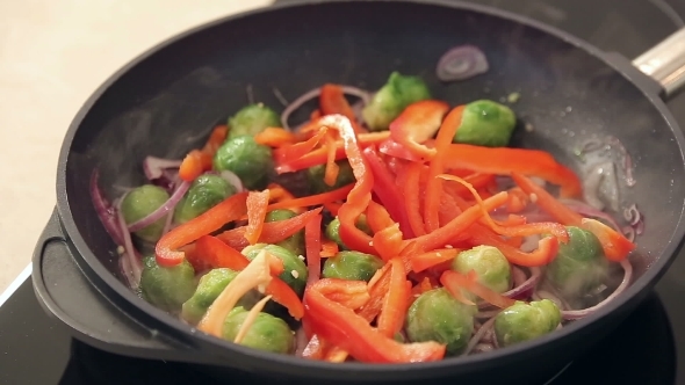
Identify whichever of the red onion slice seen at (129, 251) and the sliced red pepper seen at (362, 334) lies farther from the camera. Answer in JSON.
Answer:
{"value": "red onion slice"}
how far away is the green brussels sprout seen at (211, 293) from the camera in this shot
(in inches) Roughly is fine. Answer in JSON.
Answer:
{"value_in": 18}
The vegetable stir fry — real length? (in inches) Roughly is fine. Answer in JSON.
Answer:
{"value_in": 9}
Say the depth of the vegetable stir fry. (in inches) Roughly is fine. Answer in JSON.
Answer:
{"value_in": 19}
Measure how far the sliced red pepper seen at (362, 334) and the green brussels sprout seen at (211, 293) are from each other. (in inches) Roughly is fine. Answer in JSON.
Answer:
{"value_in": 3}
